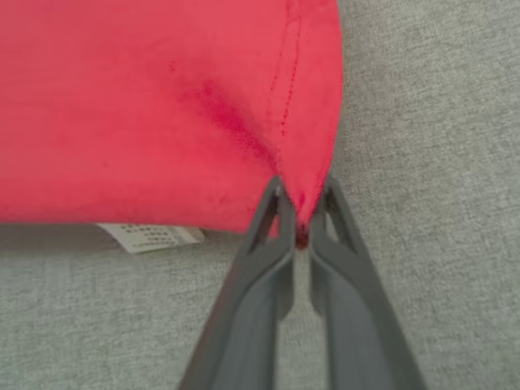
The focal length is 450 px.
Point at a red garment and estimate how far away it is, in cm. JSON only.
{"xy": [57, 61], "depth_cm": 18.7}
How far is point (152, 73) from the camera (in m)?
0.17
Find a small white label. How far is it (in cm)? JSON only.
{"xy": [142, 238], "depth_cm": 14.4}
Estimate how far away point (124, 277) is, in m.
0.14
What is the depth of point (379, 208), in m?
0.13
